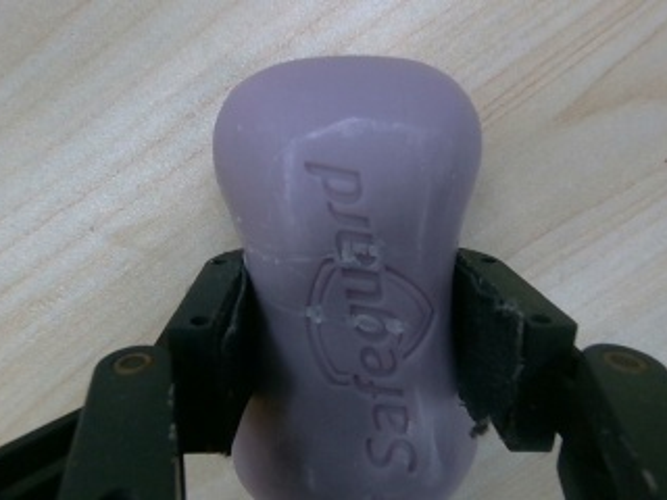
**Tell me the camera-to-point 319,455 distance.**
7.6cm

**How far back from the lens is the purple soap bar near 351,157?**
6.9cm

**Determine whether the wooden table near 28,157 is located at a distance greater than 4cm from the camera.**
yes

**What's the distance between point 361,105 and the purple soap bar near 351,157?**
0.9cm

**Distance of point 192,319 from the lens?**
6.9cm

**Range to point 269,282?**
7.6cm

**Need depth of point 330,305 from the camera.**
7.3cm

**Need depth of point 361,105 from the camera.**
7.1cm

